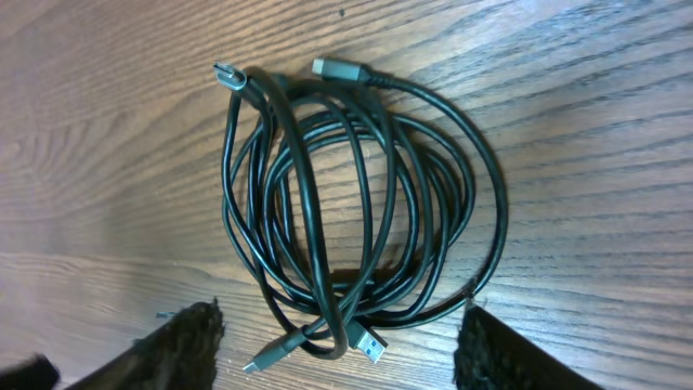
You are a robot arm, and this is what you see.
* **the point at [546, 180] distance from lens:** 147 mm
* **the point at [668, 245] observed depth:** 133 mm
* **line length the point at [668, 245] to the point at [422, 298]:** 99 mm
